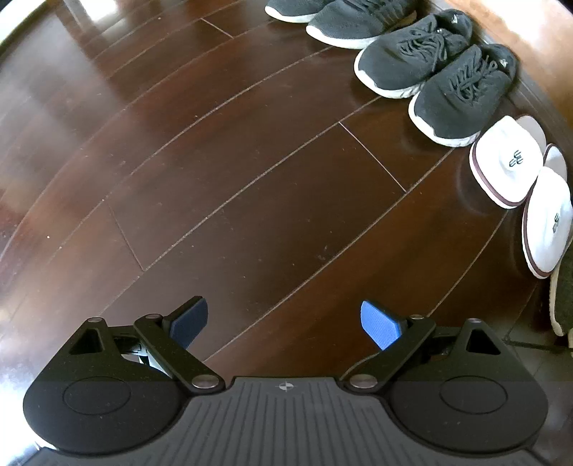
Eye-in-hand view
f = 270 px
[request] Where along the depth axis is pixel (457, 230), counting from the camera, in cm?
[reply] Around 27.0 centimetres.
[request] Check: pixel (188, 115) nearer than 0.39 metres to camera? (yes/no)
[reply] yes
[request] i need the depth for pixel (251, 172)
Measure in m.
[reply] 0.284 metres or so.
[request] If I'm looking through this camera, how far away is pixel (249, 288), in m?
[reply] Pixel (249, 288) sits about 0.261 metres away.
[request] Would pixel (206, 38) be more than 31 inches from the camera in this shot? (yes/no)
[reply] no
